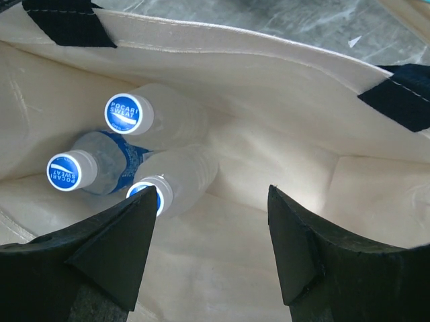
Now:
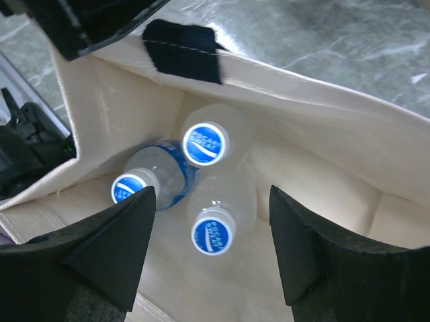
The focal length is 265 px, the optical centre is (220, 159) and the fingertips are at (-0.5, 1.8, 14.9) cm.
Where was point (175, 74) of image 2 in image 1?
[73, 44]
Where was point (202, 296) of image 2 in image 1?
[156, 268]
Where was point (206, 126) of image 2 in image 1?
[122, 95]
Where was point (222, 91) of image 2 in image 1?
[128, 59]
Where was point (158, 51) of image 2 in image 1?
[45, 21]
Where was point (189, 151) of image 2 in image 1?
[111, 121]
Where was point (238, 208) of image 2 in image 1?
[181, 182]
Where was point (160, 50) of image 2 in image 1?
[46, 19]
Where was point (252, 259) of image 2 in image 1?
[217, 234]
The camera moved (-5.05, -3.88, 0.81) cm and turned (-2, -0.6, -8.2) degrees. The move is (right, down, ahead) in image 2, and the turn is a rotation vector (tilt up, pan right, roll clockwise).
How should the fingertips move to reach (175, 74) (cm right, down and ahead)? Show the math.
In image 1: (73, 44)
Lens distortion: small
Without the rotation = (73, 44) rotated by (2, 0.6, 8.2) degrees = (93, 14)
Disparity in x = 93 − 175 = -82 px
Pixels from centre = 93 − 220 = -127 px
Depth = (focal length × move right − pixels from centre × move ahead) ÷ disparity = (265 × (-5.05) − (-127) × 0.81) ÷ (-82) = (-1338.25 − (-102.87)) ÷ (-82) = -1235.38 ÷ (-82) = 15.1 cm
Right of the camera = (x − centre x) × depth ÷ focal length = (175 − 220) × 15.1 ÷ 265 = -2.6 cm
Down from the camera = (y − centre y) × depth ÷ focal length = (74 − 159) × 15.1 ÷ 265 = -4.8 cm
Offset = (right, down, depth) − fingertips = (-2.6, -4.8, 15.1) − (-0.5, 1.8, 14.9) = (-2.1, -6.6, 0.2) cm
Between the fingers? no
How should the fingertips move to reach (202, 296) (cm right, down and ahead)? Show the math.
In image 1: (156, 268)
Lens distortion: small
Without the rotation = (156, 268) rotated by (2, 0.6, 8.2) degrees = (146, 247)
Disparity in x = 146 − 202 = -56 px
Pixels from centre = 146 − 220 = -74 px
Depth = (focal length × move right − pixels from centre × move ahead) ÷ disparity = (265 × (-5.05) − (-74) × 0.81) ÷ (-56) = (-1338.25 − (-59.94)) ÷ (-56) = -1278.31 ÷ (-56) = 22.8 cm
Right of the camera = (x − centre x) × depth ÷ focal length = (202 − 220) × 22.8 ÷ 265 = -1.5 cm
Down from the camera = (y − centre y) × depth ÷ focal length = (296 − 159) × 22.8 ÷ 265 = 11.8 cm
Offset = (right, down, depth) − fingertips = (-1.5, 11.8, 22.8) − (-0.5, 1.8, 14.9) = (-1.0, 10.0, 7.9) cm
Between the fingers? no
